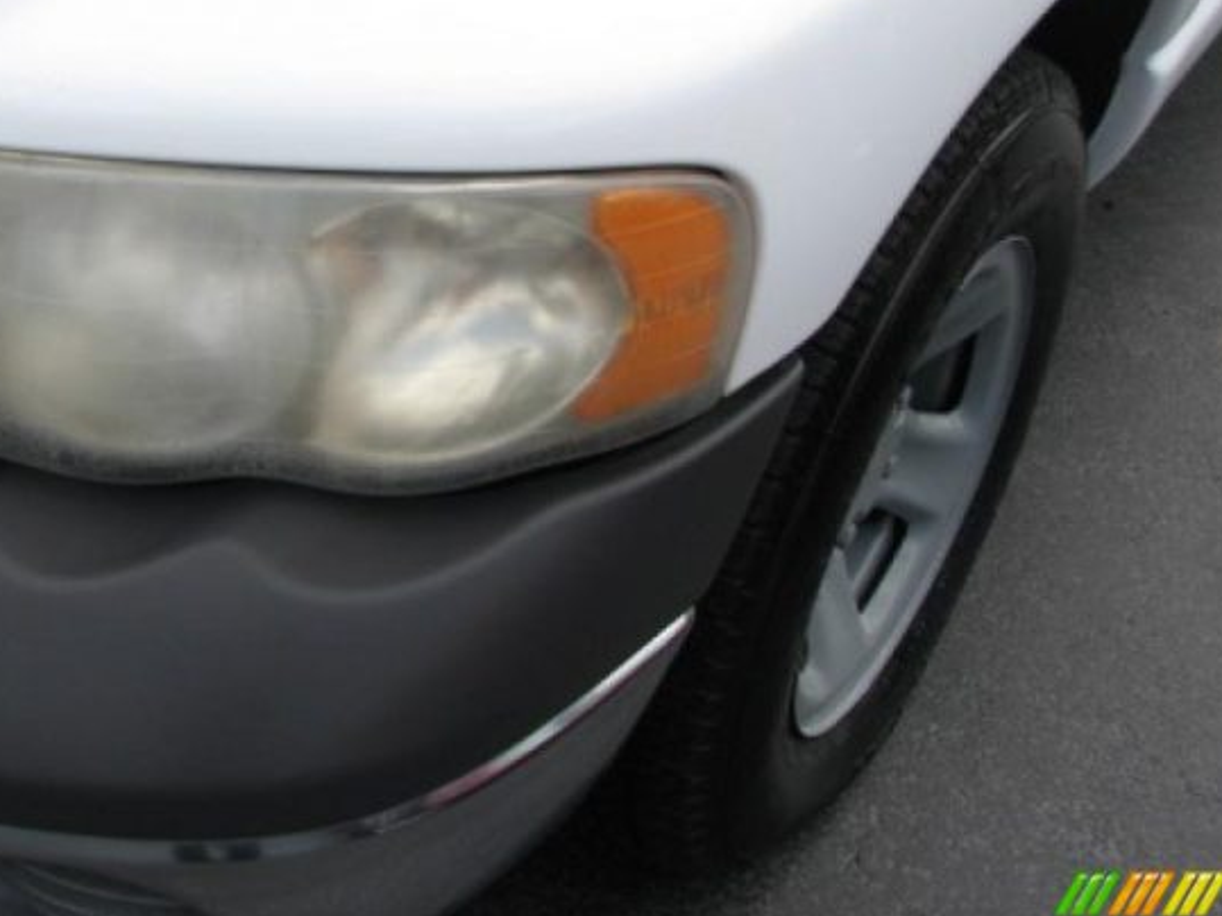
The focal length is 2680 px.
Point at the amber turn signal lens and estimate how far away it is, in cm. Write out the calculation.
Pixel: (660, 295)
Opposite edges: (638, 409), (676, 191)
Span in the image = √((676 - 638)² + (409 - 191)²) = 221 px
Physical span ≈ 13.9 cm
Distance from the camera = focal length · physical span / span in the image = 2680 · 13.9 / 221 = 168.6 cm
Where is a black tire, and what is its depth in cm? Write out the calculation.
Pixel: (808, 488)
Opposite edges: (672, 869), (1053, 66)
Span in the image = √((1053 - 672)² + (869 - 66)²) = 889 px
Physical span ≈ 65.7 cm
Distance from the camera = focal length · physical span / span in the image = 2680 · 65.7 / 889 = 198.1 cm
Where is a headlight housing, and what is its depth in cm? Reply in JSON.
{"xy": [320, 318], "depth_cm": 166.6}
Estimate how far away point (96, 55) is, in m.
1.640
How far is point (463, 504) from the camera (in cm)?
169.0
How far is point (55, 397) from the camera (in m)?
1.699
